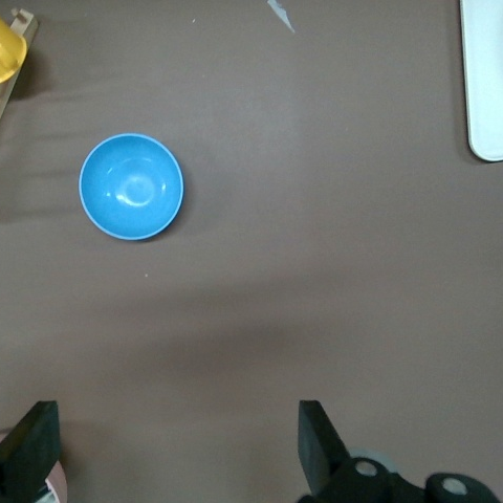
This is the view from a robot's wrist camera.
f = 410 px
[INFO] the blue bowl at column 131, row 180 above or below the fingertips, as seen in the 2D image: above
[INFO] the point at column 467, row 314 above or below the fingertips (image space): above
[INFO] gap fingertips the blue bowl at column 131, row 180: 17.3 inches
